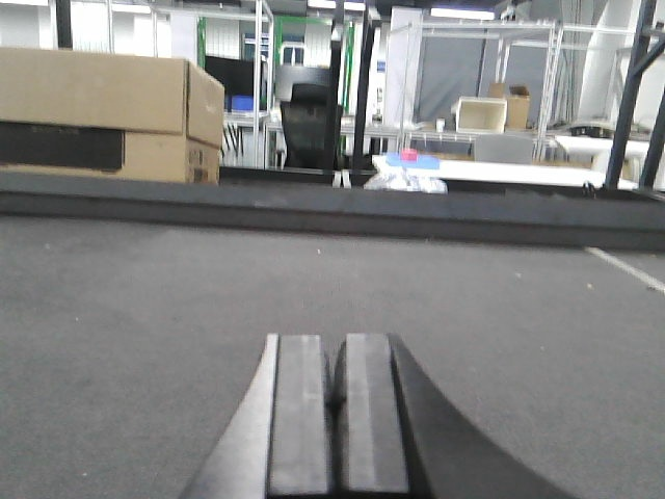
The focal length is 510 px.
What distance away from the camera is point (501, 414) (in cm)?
41.2

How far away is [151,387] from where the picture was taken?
42.7 cm

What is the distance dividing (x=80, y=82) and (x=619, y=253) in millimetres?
958

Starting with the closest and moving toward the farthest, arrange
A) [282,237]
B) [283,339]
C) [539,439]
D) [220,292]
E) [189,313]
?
1. [283,339]
2. [539,439]
3. [189,313]
4. [220,292]
5. [282,237]

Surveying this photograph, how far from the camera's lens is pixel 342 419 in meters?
0.089

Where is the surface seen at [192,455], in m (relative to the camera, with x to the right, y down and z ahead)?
(-0.094, 0.152, 0.351)

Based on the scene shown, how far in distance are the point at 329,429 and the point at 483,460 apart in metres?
0.025

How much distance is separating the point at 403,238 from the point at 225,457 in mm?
816

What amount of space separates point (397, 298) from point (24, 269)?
1.587 feet

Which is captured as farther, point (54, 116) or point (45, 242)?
point (54, 116)

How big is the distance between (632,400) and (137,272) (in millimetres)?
569

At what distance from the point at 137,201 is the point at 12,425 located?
0.585 metres

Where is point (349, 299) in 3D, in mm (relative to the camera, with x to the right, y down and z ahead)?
(21, 82, 622)

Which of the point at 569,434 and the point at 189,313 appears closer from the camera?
the point at 569,434

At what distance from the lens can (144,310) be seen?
22.43 inches

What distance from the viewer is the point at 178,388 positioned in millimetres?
427

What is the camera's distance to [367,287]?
26.19 inches

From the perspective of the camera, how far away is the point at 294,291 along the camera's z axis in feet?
2.094

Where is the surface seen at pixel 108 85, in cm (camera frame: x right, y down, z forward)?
(-38.4, -25.3, 89.1)

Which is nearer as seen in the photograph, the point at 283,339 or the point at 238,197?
the point at 283,339

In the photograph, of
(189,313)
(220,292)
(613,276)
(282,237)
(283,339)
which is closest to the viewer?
(283,339)

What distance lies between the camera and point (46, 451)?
1.141ft

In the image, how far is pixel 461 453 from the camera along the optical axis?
0.077m
